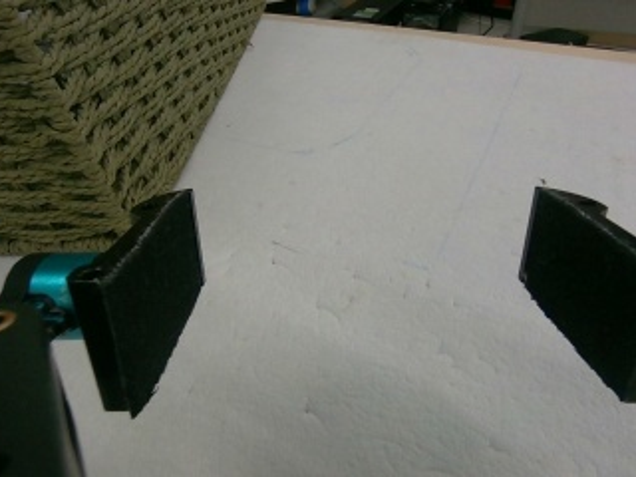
Prompt: Say how far the spot at pixel x=273, y=122 is from the spot at pixel x=197, y=36.
A) 31 millimeters
B) 65 millimeters
Response: B)

Prompt: Depth reading at the spot at pixel x=295, y=110?
A) 129 millimeters
B) 276 millimeters
Response: B)

Prompt: Looking at this photo, is the spot at pixel x=273, y=122 farther from the camera than the spot at pixel x=64, y=193?
A) No
B) Yes
Response: B)

Prompt: Which sits further from the lens, the spot at pixel x=130, y=358 or the spot at pixel x=197, y=36?
A) the spot at pixel x=197, y=36
B) the spot at pixel x=130, y=358
Response: A)

Prompt: Is it the spot at pixel x=446, y=60 or the spot at pixel x=412, y=374 that's closer to the camera?
A) the spot at pixel x=446, y=60
B) the spot at pixel x=412, y=374
Response: B)

Prompt: How far do you reckon the spot at pixel x=446, y=60 is from the spot at pixel x=295, y=110?
A) 130 millimeters
B) 40 millimeters
C) 72 millimeters
Response: A)

